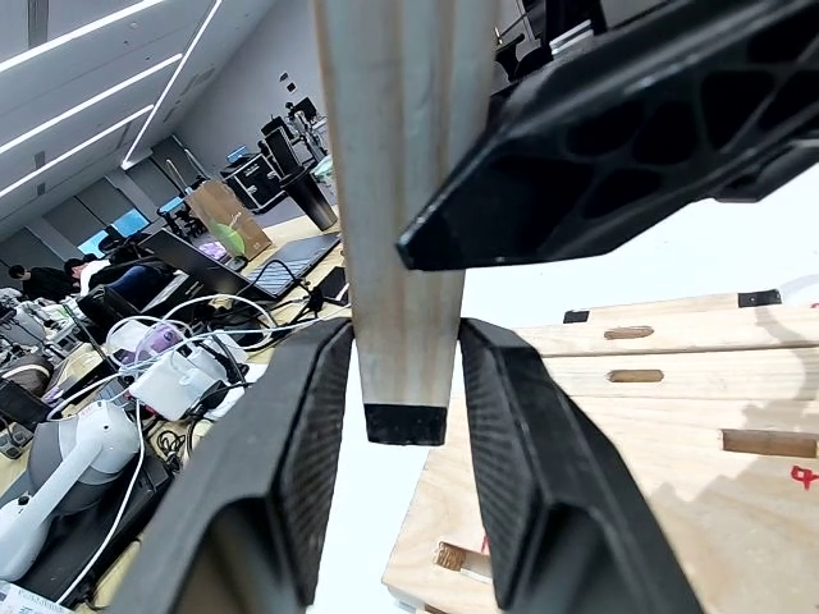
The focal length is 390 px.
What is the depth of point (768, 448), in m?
0.18
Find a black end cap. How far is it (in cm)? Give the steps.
Position in the image: (393, 425)
Endpoints: (366, 423), (445, 426)
Apparent span = √((445 − 366)² + (426 − 423)²) = 79 px
True span ≈ 2.5 cm
Depth = focal length × true span / apparent span = 390 × 2.5 / 79 = 12.3 cm
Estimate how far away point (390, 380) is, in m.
0.10
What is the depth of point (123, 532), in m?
0.45
